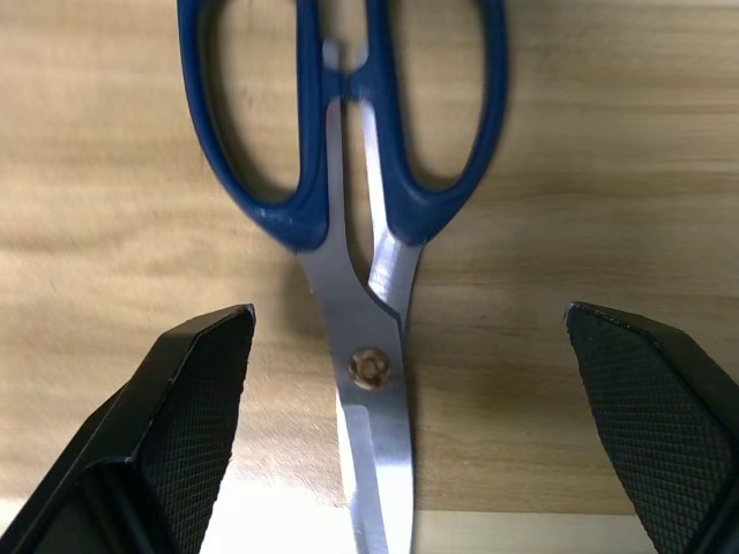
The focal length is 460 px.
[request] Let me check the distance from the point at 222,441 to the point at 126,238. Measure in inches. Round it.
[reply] 3in
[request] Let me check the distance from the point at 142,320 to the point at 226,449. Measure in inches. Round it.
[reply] 2in
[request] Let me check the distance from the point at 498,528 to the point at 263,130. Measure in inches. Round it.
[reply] 5in
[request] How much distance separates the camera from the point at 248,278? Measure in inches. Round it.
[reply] 5in
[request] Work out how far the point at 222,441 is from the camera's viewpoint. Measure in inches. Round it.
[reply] 3in
